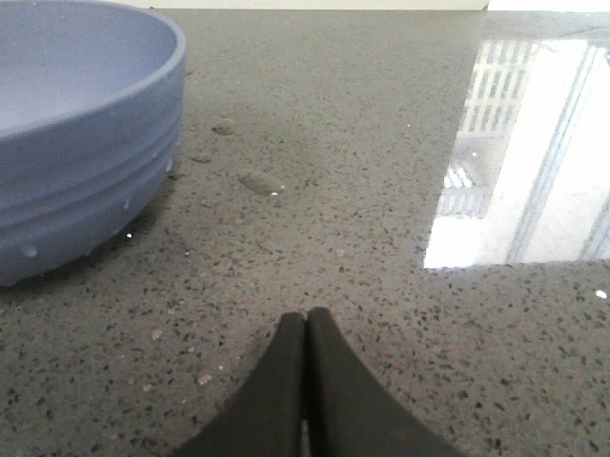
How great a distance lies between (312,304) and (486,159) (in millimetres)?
147

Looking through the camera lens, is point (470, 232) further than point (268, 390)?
Yes

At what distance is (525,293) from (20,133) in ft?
0.555

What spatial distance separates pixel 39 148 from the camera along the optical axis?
0.373ft

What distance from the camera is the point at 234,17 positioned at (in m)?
0.474

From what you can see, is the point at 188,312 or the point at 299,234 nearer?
the point at 188,312

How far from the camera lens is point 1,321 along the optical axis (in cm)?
15.6

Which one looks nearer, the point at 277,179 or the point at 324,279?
the point at 324,279

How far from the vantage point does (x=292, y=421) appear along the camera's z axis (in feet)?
0.229

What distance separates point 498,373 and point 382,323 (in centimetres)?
3.9

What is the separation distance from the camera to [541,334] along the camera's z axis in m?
0.161

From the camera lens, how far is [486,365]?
0.150 metres

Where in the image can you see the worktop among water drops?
(259, 182)

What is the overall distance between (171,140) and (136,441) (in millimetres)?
96

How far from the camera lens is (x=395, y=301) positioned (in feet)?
0.559

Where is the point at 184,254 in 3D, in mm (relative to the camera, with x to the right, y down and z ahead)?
(-49, 14, 186)

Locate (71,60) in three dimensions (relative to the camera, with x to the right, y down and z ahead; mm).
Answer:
(-104, -69, 207)

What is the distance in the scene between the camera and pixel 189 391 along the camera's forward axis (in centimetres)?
13.8
